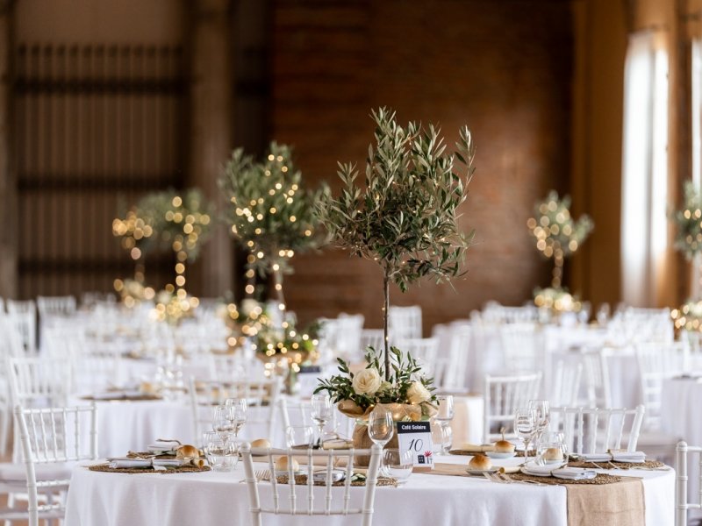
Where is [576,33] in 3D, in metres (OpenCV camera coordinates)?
(2.90, -2.95, 25.02)

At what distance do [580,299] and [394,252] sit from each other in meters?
17.7

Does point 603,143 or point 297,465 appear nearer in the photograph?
point 297,465

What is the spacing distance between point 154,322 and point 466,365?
2.98 m

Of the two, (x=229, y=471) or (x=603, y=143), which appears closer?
(x=229, y=471)

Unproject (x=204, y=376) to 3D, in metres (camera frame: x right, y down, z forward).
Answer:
(-0.87, 0.68, 11.63)

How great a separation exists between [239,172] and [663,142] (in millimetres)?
10211

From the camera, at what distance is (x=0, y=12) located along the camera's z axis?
24.3m

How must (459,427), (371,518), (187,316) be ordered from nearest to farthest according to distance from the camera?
(371,518) → (459,427) → (187,316)

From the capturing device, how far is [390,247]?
22.3 feet

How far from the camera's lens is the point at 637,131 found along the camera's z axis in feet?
74.1

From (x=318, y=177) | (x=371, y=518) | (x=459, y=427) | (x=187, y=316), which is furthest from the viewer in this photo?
(x=318, y=177)

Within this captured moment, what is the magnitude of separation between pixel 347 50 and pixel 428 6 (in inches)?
58.1

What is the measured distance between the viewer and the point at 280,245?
12126mm

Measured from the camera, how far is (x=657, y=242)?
21.8m

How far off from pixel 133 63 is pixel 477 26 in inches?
181

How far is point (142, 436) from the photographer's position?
9805 millimetres

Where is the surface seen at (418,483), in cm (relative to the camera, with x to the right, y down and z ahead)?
(21, 69, 604)

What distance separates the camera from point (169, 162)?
84.3 ft

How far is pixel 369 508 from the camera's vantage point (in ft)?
18.2

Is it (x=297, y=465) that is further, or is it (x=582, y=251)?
(x=582, y=251)

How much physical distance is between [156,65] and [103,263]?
272cm

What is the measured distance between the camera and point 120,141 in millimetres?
25635
